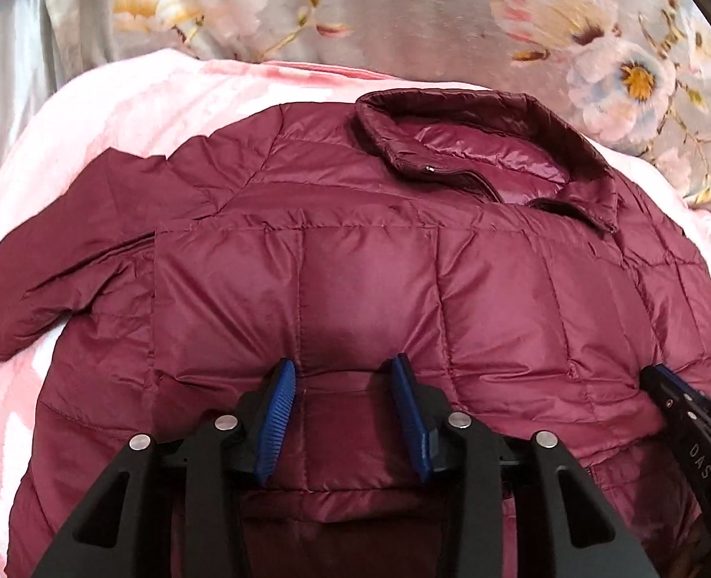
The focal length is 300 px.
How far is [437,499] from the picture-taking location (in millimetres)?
79

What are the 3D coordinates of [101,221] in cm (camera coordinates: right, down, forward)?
(-16.9, -4.5, 14.5)

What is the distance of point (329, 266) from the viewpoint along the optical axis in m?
0.12

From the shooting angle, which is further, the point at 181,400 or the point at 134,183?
the point at 134,183

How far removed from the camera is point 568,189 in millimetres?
199

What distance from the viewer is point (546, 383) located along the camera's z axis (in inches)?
4.13

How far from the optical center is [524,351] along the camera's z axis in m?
0.11

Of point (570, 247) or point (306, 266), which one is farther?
point (570, 247)

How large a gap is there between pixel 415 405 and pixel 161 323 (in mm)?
99

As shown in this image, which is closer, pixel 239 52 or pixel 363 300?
pixel 363 300

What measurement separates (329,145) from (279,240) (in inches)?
4.65

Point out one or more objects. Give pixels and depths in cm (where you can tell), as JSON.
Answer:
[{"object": "flowered grey bedding", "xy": [416, 22]}, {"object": "folded-over sleeve", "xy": [372, 292], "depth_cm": 11.9}]

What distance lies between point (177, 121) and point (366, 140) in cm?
19.9

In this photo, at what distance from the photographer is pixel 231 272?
4.46 inches

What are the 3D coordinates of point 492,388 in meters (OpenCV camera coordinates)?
(0.053, 0.038, 0.104)

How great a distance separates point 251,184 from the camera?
179mm

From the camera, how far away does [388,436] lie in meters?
0.09

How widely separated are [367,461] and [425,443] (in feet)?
0.09
